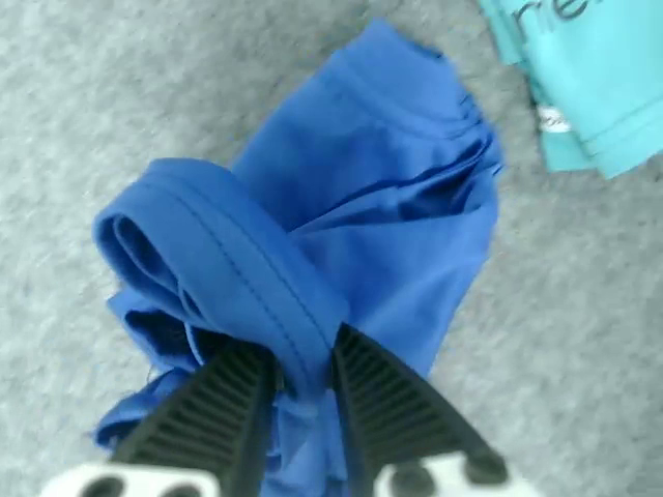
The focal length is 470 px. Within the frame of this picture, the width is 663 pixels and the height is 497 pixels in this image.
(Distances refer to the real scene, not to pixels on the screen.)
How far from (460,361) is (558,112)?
11.5 cm

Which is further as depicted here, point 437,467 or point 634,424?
point 634,424

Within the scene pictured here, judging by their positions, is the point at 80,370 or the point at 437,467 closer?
the point at 437,467

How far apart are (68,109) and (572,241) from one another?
0.238 m

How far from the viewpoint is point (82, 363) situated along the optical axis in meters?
0.233

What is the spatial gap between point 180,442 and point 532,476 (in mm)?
197

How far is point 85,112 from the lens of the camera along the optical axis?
220mm

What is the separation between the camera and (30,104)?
0.221 m

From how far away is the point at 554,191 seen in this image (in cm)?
20.6

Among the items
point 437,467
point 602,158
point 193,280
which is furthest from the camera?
point 602,158

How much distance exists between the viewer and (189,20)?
21.1cm

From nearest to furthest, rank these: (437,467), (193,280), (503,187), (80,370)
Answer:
(437,467), (193,280), (503,187), (80,370)

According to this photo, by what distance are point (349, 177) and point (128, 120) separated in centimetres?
11.3

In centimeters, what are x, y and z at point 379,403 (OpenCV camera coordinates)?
(1.0, 3.2, 9.7)

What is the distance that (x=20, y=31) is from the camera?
0.717 ft

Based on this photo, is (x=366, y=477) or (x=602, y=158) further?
(x=602, y=158)

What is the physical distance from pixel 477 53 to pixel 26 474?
11.89 inches

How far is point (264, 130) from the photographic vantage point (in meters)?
0.184

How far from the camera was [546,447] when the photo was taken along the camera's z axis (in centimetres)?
21.9

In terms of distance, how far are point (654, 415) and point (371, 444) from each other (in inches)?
7.61

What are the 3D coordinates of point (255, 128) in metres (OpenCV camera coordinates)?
(-0.034, -0.055, 0.214)

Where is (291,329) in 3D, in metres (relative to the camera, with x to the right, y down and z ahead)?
(-0.010, 0.021, 0.120)

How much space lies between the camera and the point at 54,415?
237 millimetres
